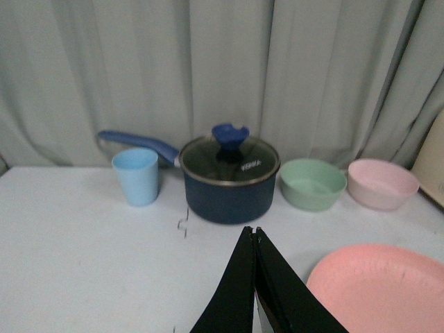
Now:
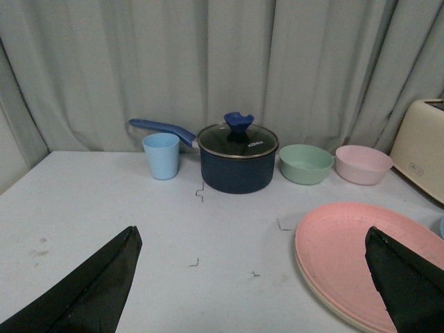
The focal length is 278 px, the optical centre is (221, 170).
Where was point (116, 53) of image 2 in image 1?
[76, 50]
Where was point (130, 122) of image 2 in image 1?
[99, 134]
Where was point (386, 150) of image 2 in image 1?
[408, 164]
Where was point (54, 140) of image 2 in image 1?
[12, 154]
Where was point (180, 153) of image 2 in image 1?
[162, 170]
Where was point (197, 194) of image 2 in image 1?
[179, 226]
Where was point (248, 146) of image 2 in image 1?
[242, 168]
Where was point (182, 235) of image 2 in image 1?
[156, 290]
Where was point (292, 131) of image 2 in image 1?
[296, 143]
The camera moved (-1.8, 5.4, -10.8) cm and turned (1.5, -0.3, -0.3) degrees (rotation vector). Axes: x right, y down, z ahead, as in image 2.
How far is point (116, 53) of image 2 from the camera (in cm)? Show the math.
In image 1: (76, 50)
Lens distortion: small
Corrected for the turn = (76, 50) rotated by (-1.5, 0.3, 0.3) degrees = (80, 58)
Parallax in x = 80 - 116 = -36 px
Pixels from centre = 80 - 221 = -141 px
Depth = (focal length * move right - pixels from centre * move ahead) / parallax = (278 * (-1.8) - (-141) * (-10.8)) / (-36) = (-500.4 - 1522.8) / (-36) = -2023.2 / (-36) = 56.2 cm
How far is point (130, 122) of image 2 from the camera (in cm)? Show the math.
In image 1: (99, 134)
Lens distortion: small
Corrected for the turn = (99, 134) rotated by (-1.5, 0.3, 0.3) degrees = (101, 141)
Parallax in x = 101 - 130 = -29 px
Pixels from centre = 101 - 221 = -120 px
Depth = (focal length * move right - pixels from centre * move ahead) / parallax = (278 * (-1.8) - (-120) * (-10.8)) / (-29) = (-500.4 - 1296) / (-29) = -1796.4 / (-29) = 61.9 cm
